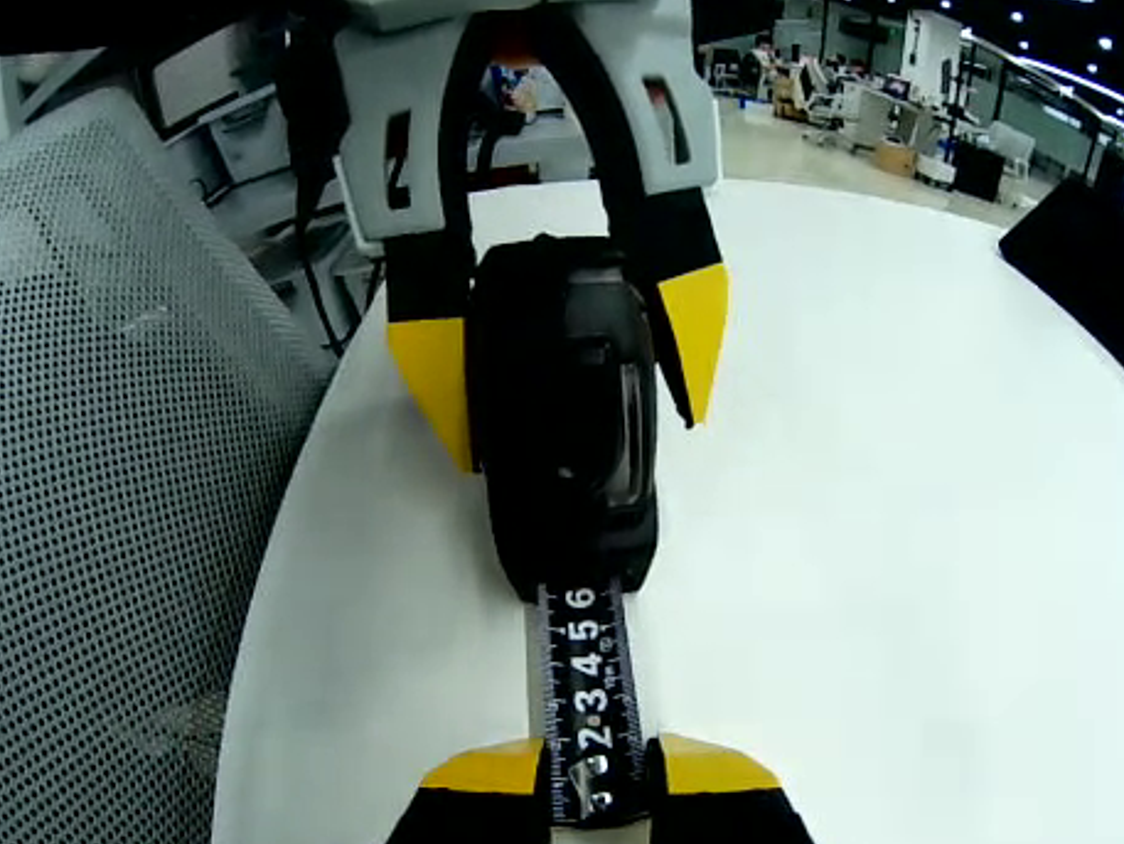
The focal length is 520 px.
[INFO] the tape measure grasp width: 2.2 centimeters.
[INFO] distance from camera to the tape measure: 12.4 centimeters.
